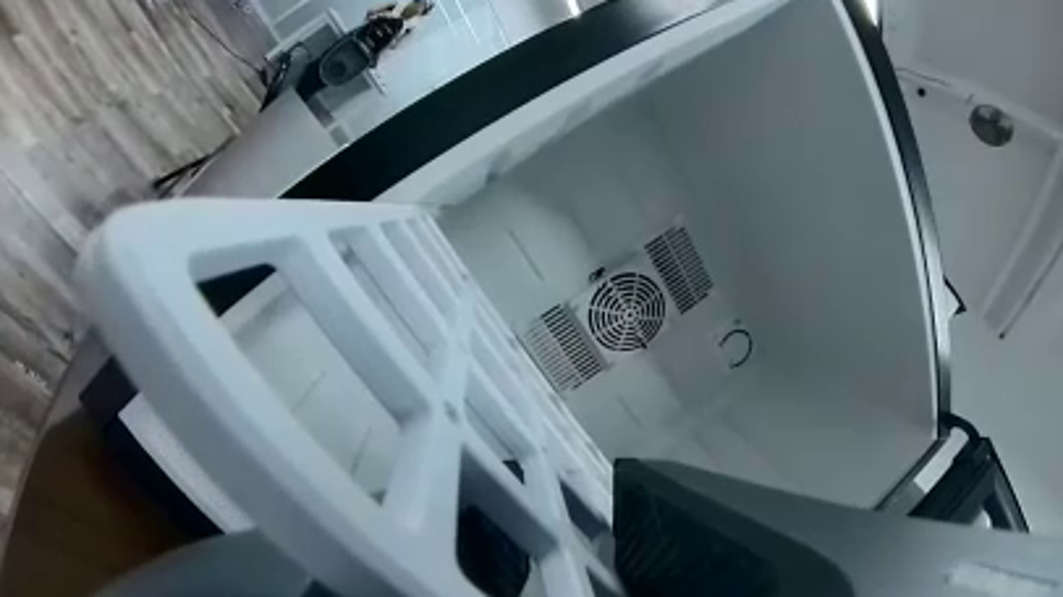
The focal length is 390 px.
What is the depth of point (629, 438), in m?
0.424
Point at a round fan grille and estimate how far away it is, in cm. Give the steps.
Position in the image: (629, 312)
Endpoints: (627, 271), (627, 352)
Size in pixels = 352 − 271 = 81 px
Actual size ≈ 8.4 cm
Depth = focal length × actual size / size in pixels = 390 × 8.4 / 81 = 40.4 cm
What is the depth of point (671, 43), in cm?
14.5
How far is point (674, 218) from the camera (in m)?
0.380
